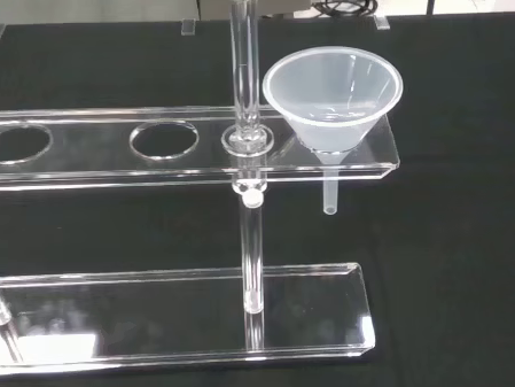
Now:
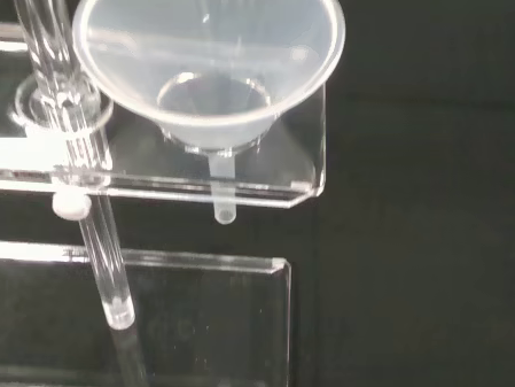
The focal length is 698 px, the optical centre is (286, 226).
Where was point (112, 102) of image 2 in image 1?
[271, 137]
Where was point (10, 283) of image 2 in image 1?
[173, 295]
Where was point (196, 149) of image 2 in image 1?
[321, 152]
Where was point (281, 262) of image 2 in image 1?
[353, 265]
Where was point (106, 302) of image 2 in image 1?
[248, 289]
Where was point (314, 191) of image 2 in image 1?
[395, 165]
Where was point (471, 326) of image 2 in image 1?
[493, 292]
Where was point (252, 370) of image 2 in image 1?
[347, 331]
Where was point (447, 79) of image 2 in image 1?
[446, 142]
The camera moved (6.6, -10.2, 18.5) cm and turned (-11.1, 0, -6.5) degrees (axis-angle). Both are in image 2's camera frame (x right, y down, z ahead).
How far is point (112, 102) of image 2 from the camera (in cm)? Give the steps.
Same point in image 1: (271, 137)
Lens distortion: small
Corrected for the turn = (271, 137) rotated by (11.1, 0, 6.5) degrees = (289, -7)
Parallax in x = 289 − 112 = 177 px
Pixels from centre = 289 − 286 = 3 px
Depth = (focal length × move right − pixels from centre × move ahead) ÷ parallax = (698 × 6.6 − 3 × 18.5) ÷ 177 = (4606.8 − 55.5) ÷ 177 = 4551.3 ÷ 177 = 25.7 cm
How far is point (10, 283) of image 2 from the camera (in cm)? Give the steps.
Same point in image 1: (173, 295)
Lens distortion: small
Corrected for the turn = (173, 295) rotated by (11.1, 0, 6.5) degrees = (173, 146)
Parallax in x = 173 − 10 = 163 px
Pixels from centre = 173 − 286 = -113 px
Depth = (focal length × move right − pixels from centre × move ahead) ÷ parallax = (698 × 6.6 − (-113) × 18.5) ÷ 163 = (4606.8 − (-2090.5)) ÷ 163 = 6697.3 ÷ 163 = 41.1 cm
